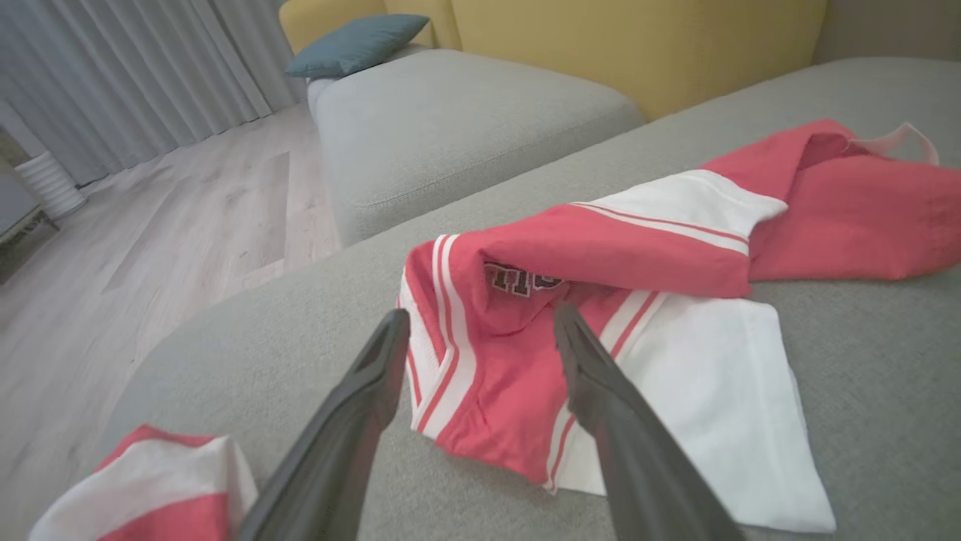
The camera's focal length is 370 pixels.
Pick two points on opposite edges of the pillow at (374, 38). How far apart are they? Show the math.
Physical size: about 64.6 cm
Opposite edges: (286, 71), (429, 19)
Size in pixels = sqrt((429 - 286)^2 + (71 - 19)^2) = 152 px
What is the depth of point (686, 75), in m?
0.591
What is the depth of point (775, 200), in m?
0.225
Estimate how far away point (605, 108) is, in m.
0.617
